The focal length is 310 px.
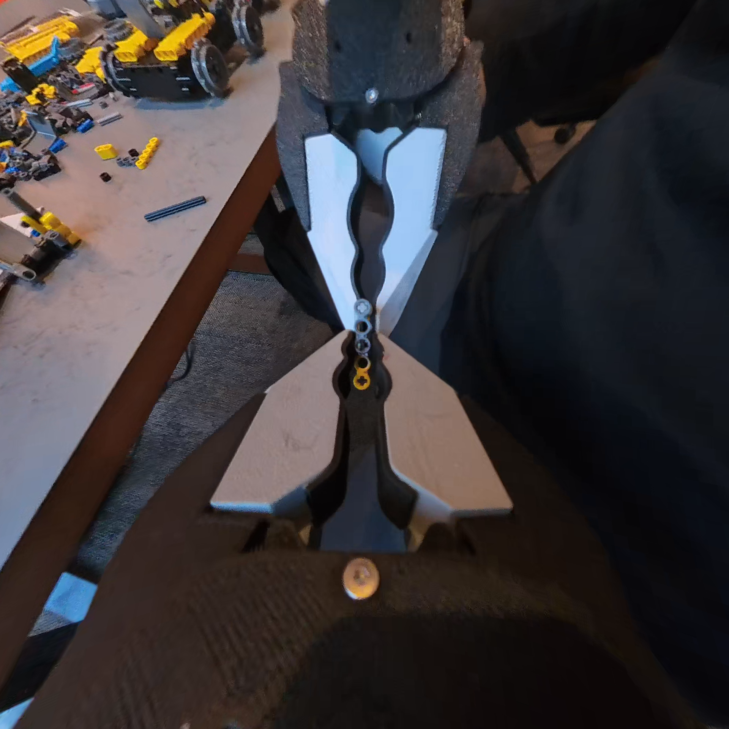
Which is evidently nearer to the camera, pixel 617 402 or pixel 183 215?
pixel 617 402

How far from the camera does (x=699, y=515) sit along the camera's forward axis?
113 mm

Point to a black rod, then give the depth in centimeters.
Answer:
(175, 208), 23.2 centimeters

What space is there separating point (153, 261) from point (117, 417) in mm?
110

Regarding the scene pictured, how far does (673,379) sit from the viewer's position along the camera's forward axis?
114 mm

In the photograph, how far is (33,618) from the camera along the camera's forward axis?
15.0 cm

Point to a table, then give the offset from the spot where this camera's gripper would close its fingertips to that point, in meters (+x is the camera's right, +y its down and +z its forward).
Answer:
(130, 276), offset (-0.160, -0.046, 0.058)

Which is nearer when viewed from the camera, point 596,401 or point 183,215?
point 596,401

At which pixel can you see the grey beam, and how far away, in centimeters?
(363,320), 13.3 centimeters

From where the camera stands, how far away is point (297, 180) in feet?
0.476

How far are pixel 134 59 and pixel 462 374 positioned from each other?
420 mm

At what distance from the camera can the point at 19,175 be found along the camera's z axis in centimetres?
28.5

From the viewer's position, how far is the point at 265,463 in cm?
7.3

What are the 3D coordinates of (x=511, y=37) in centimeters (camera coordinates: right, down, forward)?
(10.1, -22.4, 21.0)

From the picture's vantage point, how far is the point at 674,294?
0.111m

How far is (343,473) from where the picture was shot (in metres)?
0.079

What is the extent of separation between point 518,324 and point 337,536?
207 mm

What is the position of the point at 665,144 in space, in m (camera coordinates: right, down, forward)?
(0.118, -0.086, 0.120)

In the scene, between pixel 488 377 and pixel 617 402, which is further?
pixel 488 377

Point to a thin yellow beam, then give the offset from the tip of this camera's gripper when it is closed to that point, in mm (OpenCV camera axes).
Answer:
(361, 376), offset (-1, 21, -13)

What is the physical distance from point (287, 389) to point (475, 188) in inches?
52.45
